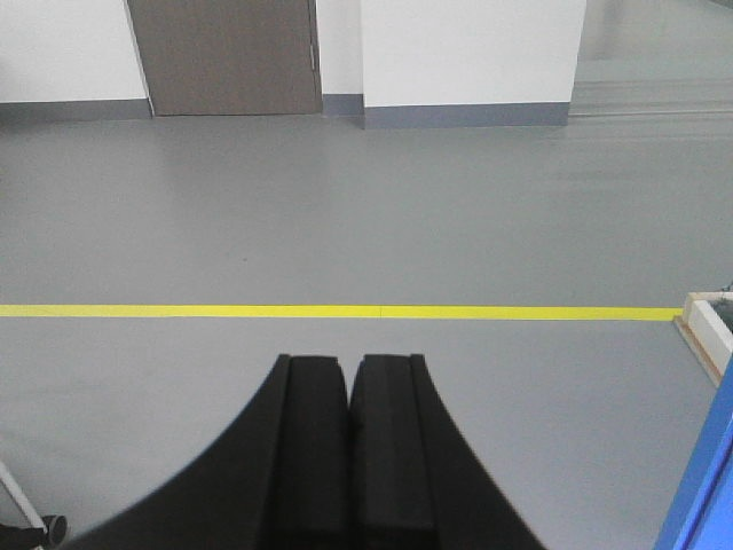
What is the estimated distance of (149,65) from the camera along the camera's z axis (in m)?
2.893

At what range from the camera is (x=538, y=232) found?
6.074ft

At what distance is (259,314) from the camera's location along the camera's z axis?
1.555 metres

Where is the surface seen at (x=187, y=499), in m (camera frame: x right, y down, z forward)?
(-0.022, 0.034, 0.078)

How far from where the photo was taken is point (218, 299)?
162.8 cm

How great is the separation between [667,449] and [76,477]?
117.9cm

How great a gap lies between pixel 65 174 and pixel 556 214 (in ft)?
6.563

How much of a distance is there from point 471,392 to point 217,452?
1.258 meters

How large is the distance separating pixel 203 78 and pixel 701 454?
282.4cm

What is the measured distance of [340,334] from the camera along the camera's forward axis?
1471 millimetres

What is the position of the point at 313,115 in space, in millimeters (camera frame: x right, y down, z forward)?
(-199, -702, 2946)

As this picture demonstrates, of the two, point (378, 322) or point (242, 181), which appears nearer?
point (378, 322)

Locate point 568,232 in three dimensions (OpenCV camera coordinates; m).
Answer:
(0.705, -0.058, 1.842)

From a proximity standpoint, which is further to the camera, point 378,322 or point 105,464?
point 378,322

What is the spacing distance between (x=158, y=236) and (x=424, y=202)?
3.098 feet

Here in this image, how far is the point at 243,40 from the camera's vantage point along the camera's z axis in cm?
279.3

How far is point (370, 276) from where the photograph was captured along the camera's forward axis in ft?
5.535

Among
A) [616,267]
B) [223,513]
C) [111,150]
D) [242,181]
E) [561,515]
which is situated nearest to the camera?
[223,513]

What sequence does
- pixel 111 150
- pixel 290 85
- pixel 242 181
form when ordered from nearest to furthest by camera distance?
1. pixel 242 181
2. pixel 111 150
3. pixel 290 85

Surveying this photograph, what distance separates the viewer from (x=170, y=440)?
1.210m

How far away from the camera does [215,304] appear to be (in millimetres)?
1607

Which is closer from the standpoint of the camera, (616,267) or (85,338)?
(85,338)

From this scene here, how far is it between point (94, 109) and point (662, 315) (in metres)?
2.817
